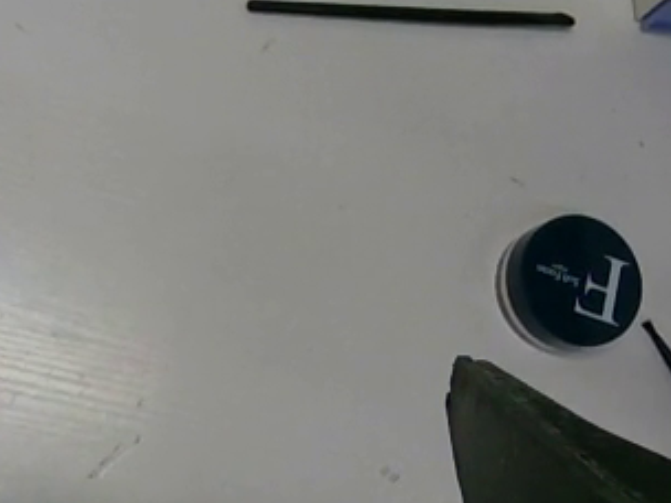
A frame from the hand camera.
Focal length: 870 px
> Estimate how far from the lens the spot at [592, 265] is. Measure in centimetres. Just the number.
42.2
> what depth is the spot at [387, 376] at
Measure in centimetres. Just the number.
40.8
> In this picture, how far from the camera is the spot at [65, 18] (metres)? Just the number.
0.401
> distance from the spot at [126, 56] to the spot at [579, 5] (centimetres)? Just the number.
24.6
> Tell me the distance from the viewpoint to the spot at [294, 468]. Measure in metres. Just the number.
0.386
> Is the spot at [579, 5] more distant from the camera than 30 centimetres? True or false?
true
